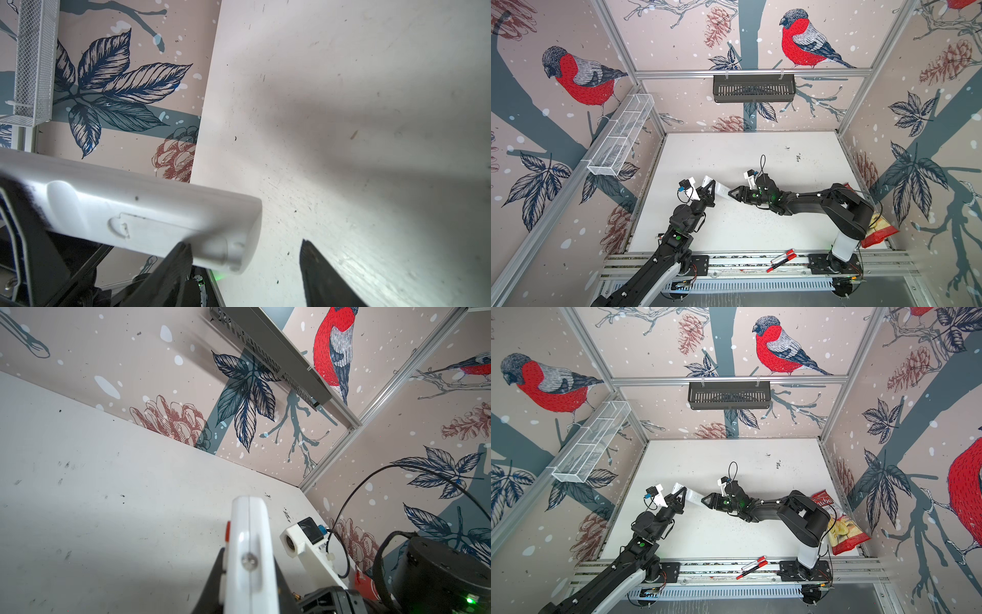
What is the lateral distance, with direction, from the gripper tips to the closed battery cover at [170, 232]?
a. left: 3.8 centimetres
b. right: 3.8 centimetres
a
